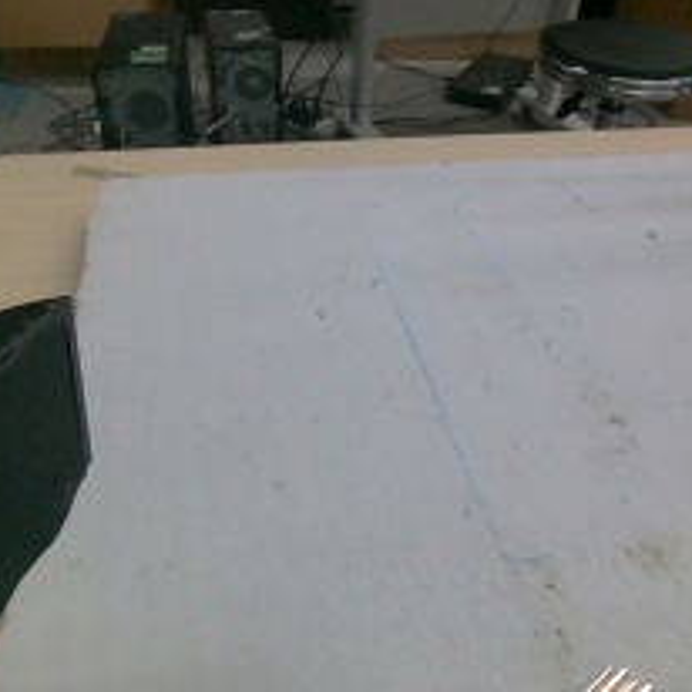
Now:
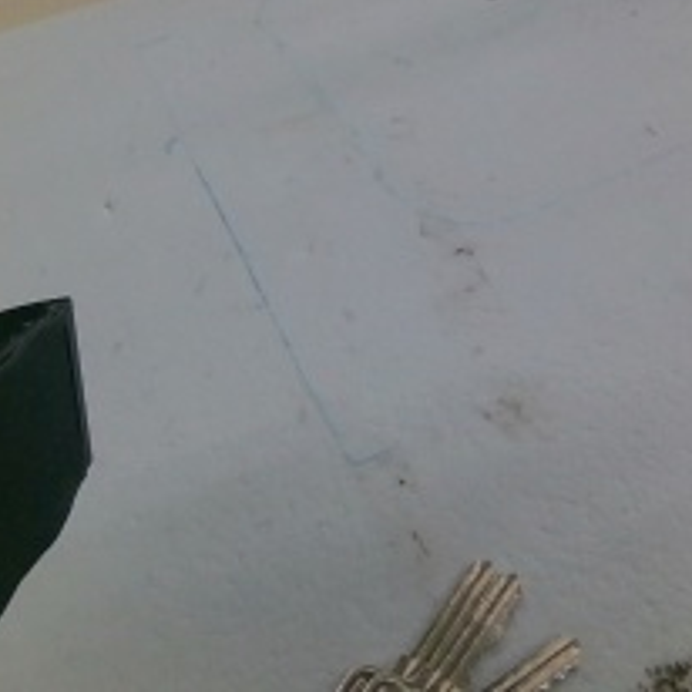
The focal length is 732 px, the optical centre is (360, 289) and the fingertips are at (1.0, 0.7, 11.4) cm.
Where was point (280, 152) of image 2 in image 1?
[466, 310]
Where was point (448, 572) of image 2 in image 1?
[586, 670]
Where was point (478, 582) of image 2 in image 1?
[613, 683]
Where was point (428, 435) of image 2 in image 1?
[576, 555]
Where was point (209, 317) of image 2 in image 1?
[395, 417]
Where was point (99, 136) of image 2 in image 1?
[317, 262]
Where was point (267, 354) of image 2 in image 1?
[441, 457]
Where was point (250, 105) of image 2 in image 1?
[443, 270]
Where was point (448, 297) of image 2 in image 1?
[602, 452]
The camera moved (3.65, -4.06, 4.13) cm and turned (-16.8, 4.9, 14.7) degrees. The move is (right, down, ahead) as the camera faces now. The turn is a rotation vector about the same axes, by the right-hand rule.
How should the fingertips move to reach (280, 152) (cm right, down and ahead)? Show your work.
In image 1: (466, 310)
Lens distortion: small
With the camera's turn undone = (466, 310) rotated by (16.8, -4.9, -14.7) degrees = (380, 73)
Disparity in x = 380 - 280 = 100 px
Pixels from centre = 380 - 360 = 20 px
Depth = (focal length · move right - pixels from centre · move ahead) / disparity = (732 · 3.65 - 20 · 4.13) / 100 = (2671.8 - 82.6) / 100 = 2589.2 / 100 = 25.9 cm
Right of the camera = (x - centre x) · depth / focal length = (280 - 360) · 25.9 / 732 = -2.8 cm
Down from the camera = (y - centre y) · depth / focal length = (152 - 289) · 25.9 / 732 = -4.8 cm
Offset = (right, down, depth) - fingertips = (-2.8, -4.8, 25.9) - (1.0, 0.7, 11.4) = (-3.8, -5.5, 14.5) cm
Would the fingertips close on that exact spot? no
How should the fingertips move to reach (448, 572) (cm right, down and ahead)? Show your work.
In image 1: (586, 670)
Lens distortion: small
With the camera's turn undone = (586, 670) rotated by (16.8, -4.9, -14.7) degrees = (556, 371)
Disparity in y = 371 - 572 = -201 px
Pixels from centre = 371 - 289 = 82 px
Depth = (focal length · move down - pixels from centre · move ahead) / disparity = (732 · (-4.06) - 82 · 4.13) / (-201) = (-2971.92 - 338.66) / (-201) = -3310.58 / (-201) = 16.5 cm
Right of the camera = (x - centre x) · depth / focal length = (448 - 360) · 16.5 / 732 = 2.0 cm
Down from the camera = (y - centre y) · depth / focal length = (572 - 289) · 16.5 / 732 = 6.4 cm
Offset = (right, down, depth) - fingertips = (2.0, 6.4, 16.5) - (1.0, 0.7, 11.4) = (1.0, 5.7, 5.1) cm
Would the fingertips close on that exact spot? no
